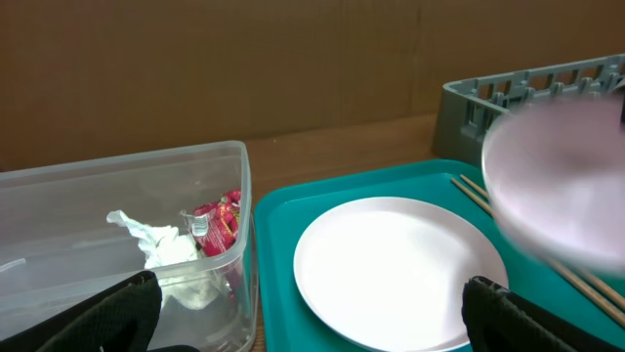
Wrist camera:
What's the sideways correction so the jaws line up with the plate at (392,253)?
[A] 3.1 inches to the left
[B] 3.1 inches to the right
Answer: [B] 3.1 inches to the right
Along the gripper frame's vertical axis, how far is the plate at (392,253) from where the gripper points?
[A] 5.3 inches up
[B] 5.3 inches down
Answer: [B] 5.3 inches down
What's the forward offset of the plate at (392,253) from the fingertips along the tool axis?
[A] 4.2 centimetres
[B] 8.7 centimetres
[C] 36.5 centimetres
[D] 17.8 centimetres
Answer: [D] 17.8 centimetres
